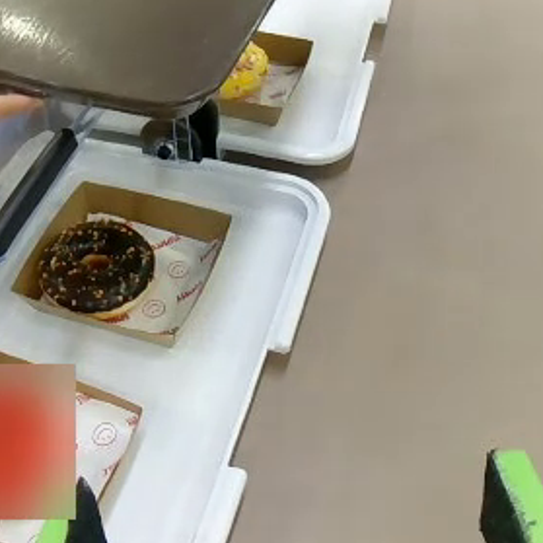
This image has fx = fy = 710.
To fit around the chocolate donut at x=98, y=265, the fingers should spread 91mm.
